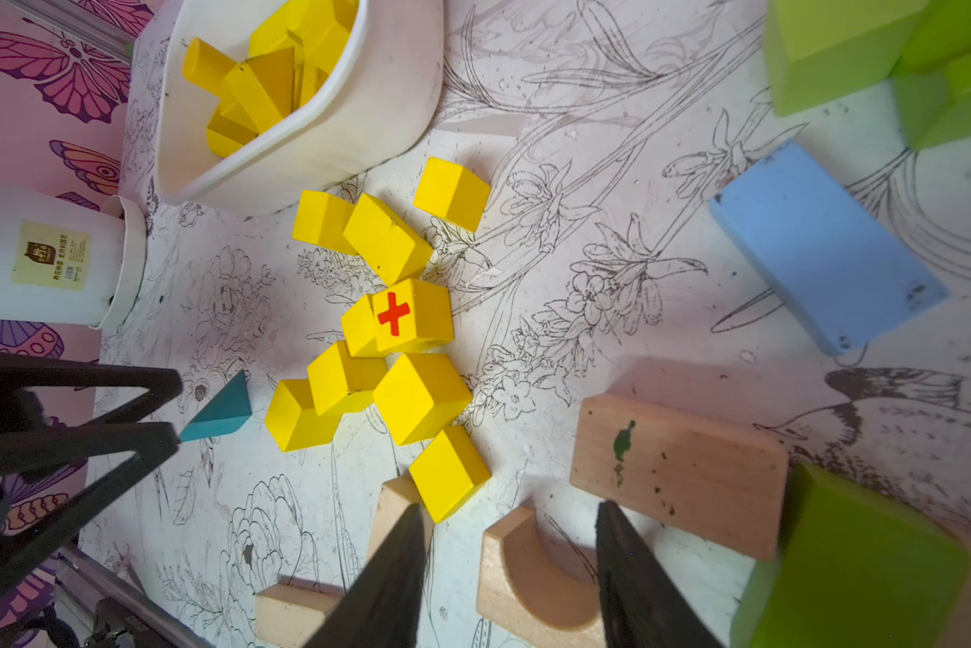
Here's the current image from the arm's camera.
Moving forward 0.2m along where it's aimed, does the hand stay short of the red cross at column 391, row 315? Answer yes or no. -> no
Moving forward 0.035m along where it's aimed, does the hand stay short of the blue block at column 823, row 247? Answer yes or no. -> yes
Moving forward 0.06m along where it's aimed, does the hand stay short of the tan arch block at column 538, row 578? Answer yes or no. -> no
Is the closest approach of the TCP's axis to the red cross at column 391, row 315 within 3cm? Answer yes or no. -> no
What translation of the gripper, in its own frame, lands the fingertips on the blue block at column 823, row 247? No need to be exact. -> Go 10cm right, 6cm up and 5cm forward.
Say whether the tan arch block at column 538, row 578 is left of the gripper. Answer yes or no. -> no
